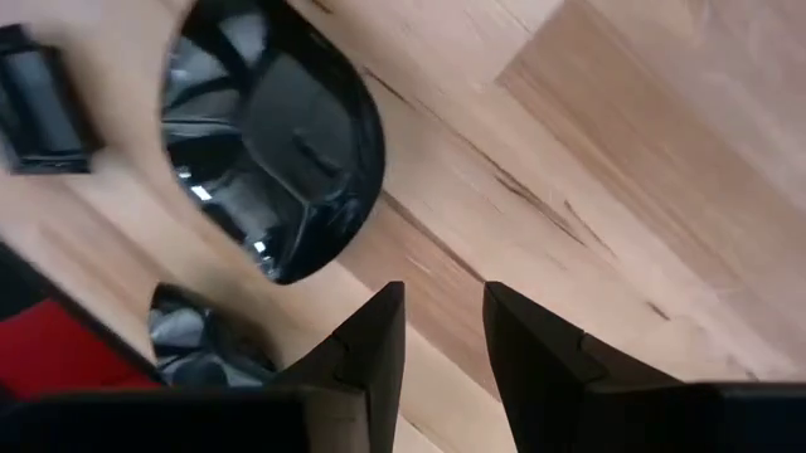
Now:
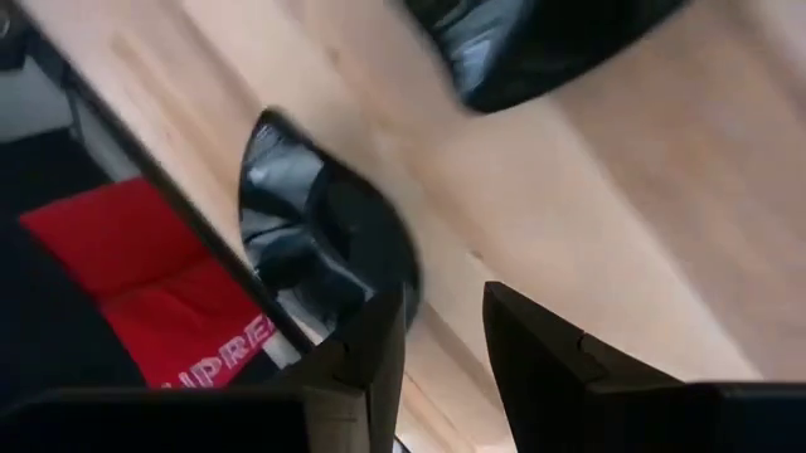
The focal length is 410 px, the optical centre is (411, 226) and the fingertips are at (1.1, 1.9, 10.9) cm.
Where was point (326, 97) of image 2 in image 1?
[206, 260]
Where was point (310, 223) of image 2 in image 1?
[210, 348]
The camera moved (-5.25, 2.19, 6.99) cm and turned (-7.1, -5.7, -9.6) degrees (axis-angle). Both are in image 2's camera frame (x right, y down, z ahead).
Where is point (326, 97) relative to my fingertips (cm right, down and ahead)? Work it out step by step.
Match in image 1: (206, 260)
Lens distortion: small
Without the rotation = (206, 260) rotated by (7.1, 5.7, 9.6) degrees = (256, 179)
Parallax in y = 179 - 97 = 82 px
Pixels from centre = 179 - 226 = -47 px
Depth = (focal length · move down - pixels from centre · move ahead) / parallax = (410 · 2.19 - (-47) · 6.99) / 82 = (897.9 - (-328.53)) / 82 = 1226.43 / 82 = 15.0 cm
Right of the camera = (x - centre x) · depth / focal length = (326 - 411) · 15.0 / 410 = -3.1 cm
Down from the camera = (y - centre y) · depth / focal length = (97 - 226) · 15.0 / 410 = -4.7 cm
Offset = (right, down, depth) - fingertips = (-3.1, -4.7, 15.0) - (1.1, 1.9, 10.9) = (-4.2, -6.6, 4.1) cm
Between the fingers? no
